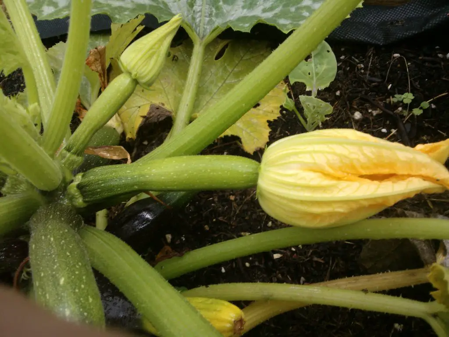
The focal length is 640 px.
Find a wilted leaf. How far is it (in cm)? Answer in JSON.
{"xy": [210, 88], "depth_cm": 64.3}
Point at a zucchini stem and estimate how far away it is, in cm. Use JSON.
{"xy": [321, 297], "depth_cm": 47.8}
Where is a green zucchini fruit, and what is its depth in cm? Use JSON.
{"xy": [63, 266], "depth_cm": 39.9}
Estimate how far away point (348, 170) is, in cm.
40.4
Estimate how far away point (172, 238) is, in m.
0.594
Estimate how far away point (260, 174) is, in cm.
42.4
